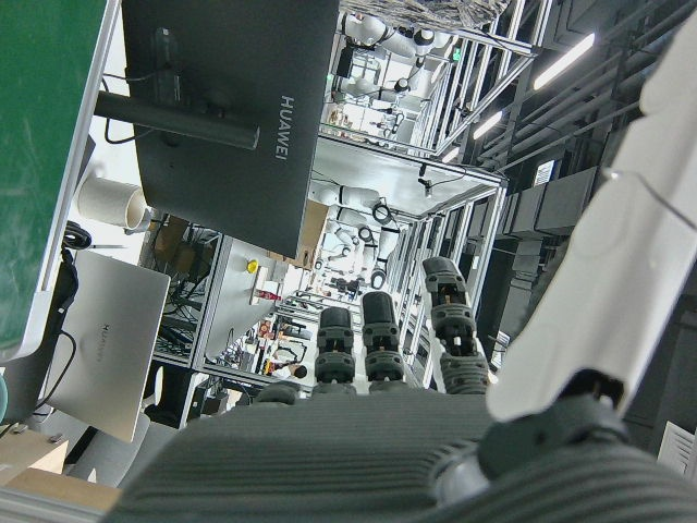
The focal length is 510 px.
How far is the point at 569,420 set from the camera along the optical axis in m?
0.082

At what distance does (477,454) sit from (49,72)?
0.326 meters

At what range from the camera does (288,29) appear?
2.281ft

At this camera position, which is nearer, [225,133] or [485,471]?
[485,471]

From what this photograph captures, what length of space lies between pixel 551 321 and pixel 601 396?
15 millimetres

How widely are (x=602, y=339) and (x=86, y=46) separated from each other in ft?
1.179

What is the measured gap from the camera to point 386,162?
2.497m

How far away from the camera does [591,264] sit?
91 millimetres

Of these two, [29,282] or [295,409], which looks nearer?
[295,409]

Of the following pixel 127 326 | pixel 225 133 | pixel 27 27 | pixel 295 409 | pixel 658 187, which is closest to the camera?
pixel 658 187

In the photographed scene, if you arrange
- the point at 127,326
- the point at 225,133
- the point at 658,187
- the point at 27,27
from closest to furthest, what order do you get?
the point at 658,187 < the point at 27,27 < the point at 225,133 < the point at 127,326

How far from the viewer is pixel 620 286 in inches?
3.42

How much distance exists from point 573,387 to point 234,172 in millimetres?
842

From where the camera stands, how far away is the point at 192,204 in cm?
95.9

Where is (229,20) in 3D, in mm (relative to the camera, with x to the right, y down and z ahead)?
(-170, -345, 709)

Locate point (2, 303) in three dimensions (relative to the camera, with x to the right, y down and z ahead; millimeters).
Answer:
(-203, 22, 294)

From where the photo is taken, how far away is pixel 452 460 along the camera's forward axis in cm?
9.7

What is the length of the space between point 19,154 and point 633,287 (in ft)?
1.040

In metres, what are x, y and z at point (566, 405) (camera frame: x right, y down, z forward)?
(0.036, 0.023, 0.084)

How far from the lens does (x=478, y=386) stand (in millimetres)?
188

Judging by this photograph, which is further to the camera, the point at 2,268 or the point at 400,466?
the point at 2,268

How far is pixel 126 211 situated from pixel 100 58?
2.322ft

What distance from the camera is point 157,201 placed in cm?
98.6
